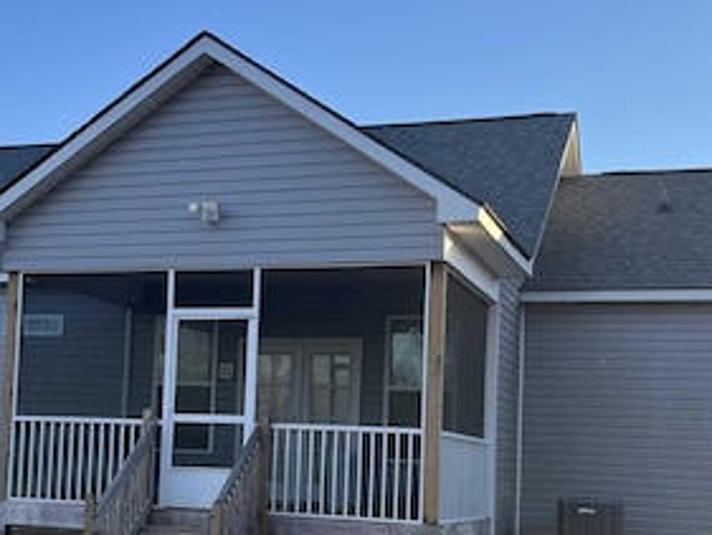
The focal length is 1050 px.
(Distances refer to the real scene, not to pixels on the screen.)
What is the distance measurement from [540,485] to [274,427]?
470cm

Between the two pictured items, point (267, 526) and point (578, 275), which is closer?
point (267, 526)

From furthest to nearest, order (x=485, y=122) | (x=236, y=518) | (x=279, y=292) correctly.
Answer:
(x=485, y=122) > (x=279, y=292) > (x=236, y=518)

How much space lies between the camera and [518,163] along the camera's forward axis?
15.1 m

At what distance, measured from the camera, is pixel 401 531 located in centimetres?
946

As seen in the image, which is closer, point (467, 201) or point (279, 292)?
point (467, 201)

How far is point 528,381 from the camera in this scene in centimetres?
1356

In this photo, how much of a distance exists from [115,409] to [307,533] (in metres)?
4.65

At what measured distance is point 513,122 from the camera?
53.4 feet

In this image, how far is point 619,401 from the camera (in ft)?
43.4

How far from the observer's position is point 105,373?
44.2 ft

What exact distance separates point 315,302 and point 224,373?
1.53 m

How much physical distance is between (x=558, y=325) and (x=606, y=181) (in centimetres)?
374

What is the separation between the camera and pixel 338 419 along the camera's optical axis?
1349cm

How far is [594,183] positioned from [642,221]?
1.82 m

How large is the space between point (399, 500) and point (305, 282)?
2.81 m

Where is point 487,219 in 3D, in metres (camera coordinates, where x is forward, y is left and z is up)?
(9.89, -1.18, 0.42)

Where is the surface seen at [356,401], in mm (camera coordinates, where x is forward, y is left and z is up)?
(13491, 3, -1725)

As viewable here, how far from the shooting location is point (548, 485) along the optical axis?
1330 centimetres

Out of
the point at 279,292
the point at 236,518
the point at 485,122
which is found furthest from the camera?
the point at 485,122

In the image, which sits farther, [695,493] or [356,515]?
[695,493]

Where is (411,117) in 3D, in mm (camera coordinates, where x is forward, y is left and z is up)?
(18388, -906, 2497)

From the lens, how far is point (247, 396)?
32.5 ft
